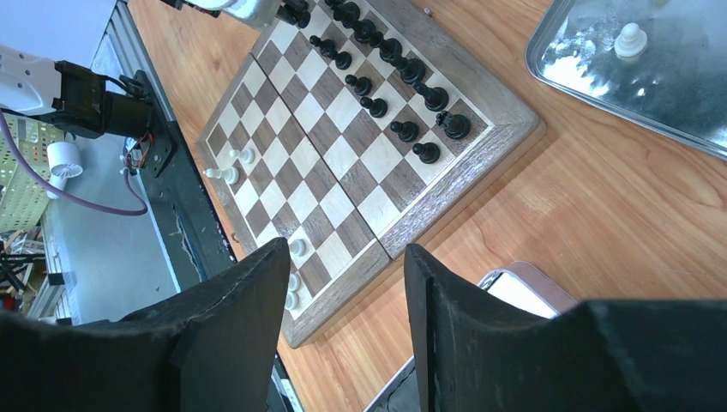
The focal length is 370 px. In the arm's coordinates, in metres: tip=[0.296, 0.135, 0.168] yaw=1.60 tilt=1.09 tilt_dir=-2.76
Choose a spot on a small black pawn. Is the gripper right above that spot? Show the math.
Small black pawn: at (377, 106)
Where the gripper would land: (466, 245)
Error right in the picture ≈ -0.057 m
Error up in the picture ≈ 0.110 m
Picture right, in the arm's axes = (cos(yaw), sin(yaw)) = (cos(1.60), sin(1.60)) = (-0.029, 1.000)
Picture up, in the arm's axes = (-sin(yaw), cos(yaw)) = (-1.000, -0.029)
Move = error right × picture right + error up × picture up = -0.057 × (-0.029, 1.000) + 0.110 × (-1.000, -0.029) = (-0.108, -0.060) m
New position = tip + move = (0.296, 0.135) + (-0.108, -0.060) = (0.188, 0.075) m
Length of the move = √((-0.108)² + (-0.060)²) = 0.124 m
Lined up (within 0.02 m)? 0.124 ≥ 0.02, so no
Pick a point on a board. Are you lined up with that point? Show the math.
Board: at (337, 188)
Where the gripper would land: (466, 245)
Error right in the picture ≈ -0.105 m
Error up in the picture ≈ 0.049 m
Picture right, in the arm's axes = (cos(yaw), sin(yaw)) = (cos(1.60), sin(1.60)) = (-0.029, 1.000)
Picture up, in the arm's axes = (-sin(yaw), cos(yaw)) = (-1.000, -0.029)
Move = error right × picture right + error up × picture up = -0.105 × (-0.029, 1.000) + 0.049 × (-1.000, -0.029) = (-0.046, -0.106) m
New position = tip + move = (0.296, 0.135) + (-0.046, -0.106) = (0.250, 0.029) m
Length of the move = √((-0.046)² + (-0.106)²) = 0.116 m
Lined up (within 0.02 m)? 0.116 ≥ 0.02, so no
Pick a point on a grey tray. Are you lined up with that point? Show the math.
Grey tray: at (659, 87)
Where the gripper would land: (466, 245)
Error right in the picture ≈ 0.120 m
Error up in the picture ≈ 0.091 m
Picture right, in the arm's axes = (cos(yaw), sin(yaw)) = (cos(1.60), sin(1.60)) = (-0.029, 1.000)
Picture up, in the arm's axes = (-sin(yaw), cos(yaw)) = (-1.000, -0.029)
Move = error right × picture right + error up × picture up = 0.120 × (-0.029, 1.000) + 0.091 × (-1.000, -0.029) = (-0.094, 0.117) m
New position = tip + move = (0.296, 0.135) + (-0.094, 0.117) = (0.202, 0.252) m
Length of the move = √((-0.094)² + 0.117²) = 0.150 m
Lined up (within 0.02 m)? 0.150 ≥ 0.02, so no
